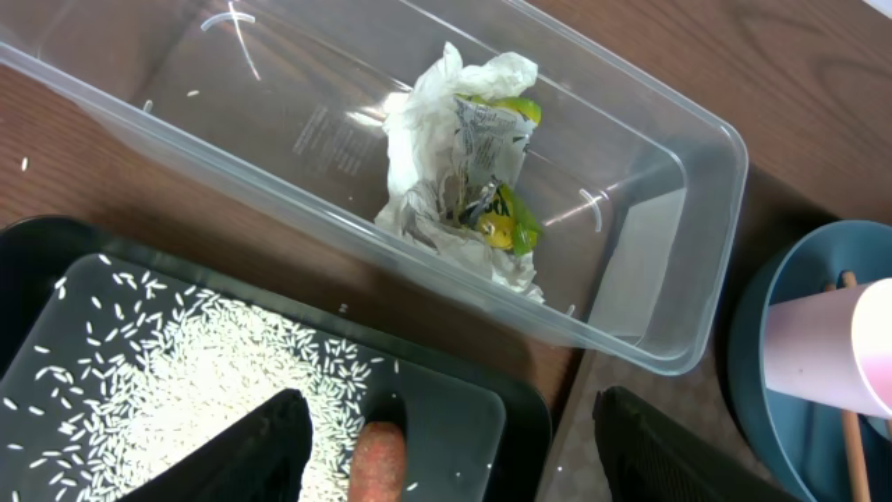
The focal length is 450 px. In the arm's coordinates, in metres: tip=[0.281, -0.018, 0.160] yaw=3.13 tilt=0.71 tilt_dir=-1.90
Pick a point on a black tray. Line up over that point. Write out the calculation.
Black tray: at (467, 405)
Where the gripper would land: (368, 373)
Gap right in the image ≈ 0.057 m
Gap up in the image ≈ -0.018 m
Image right, in the arm's axes = (cos(yaw), sin(yaw)) = (cos(3.13), sin(3.13)) = (-1.000, 0.012)
Image up, in the arm's axes = (-sin(yaw), cos(yaw)) = (-0.012, -1.000)
Move = gap right × image right + gap up × image up = 0.057 × (-1.000, 0.012) + (-0.018) × (-0.012, -1.000) = (-0.057, 0.019) m
Goal = tip + move = (0.281, -0.018) + (-0.057, 0.019) = (0.224, 0.001) m
Distance to move = √((-0.057)² + 0.019²) = 0.060 m
Lined up already (within 0.02 m)? 0.060 ≥ 0.02, so no
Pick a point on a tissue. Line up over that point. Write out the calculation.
Tissue: at (446, 140)
Where the gripper would land: (368, 373)
Gap right in the image ≈ 0.031 m
Gap up in the image ≈ 0.122 m
Image right, in the arm's axes = (cos(yaw), sin(yaw)) = (cos(3.13), sin(3.13)) = (-1.000, 0.012)
Image up, in the arm's axes = (-sin(yaw), cos(yaw)) = (-0.012, -1.000)
Move = gap right × image right + gap up × image up = 0.031 × (-1.000, 0.012) + 0.122 × (-0.012, -1.000) = (-0.032, -0.122) m
Goal = tip + move = (0.281, -0.018) + (-0.032, -0.122) = (0.249, -0.140) m
Distance to move = √((-0.032)² + (-0.122)²) = 0.126 m
Lined up already (within 0.02 m)? 0.126 ≥ 0.02, so no
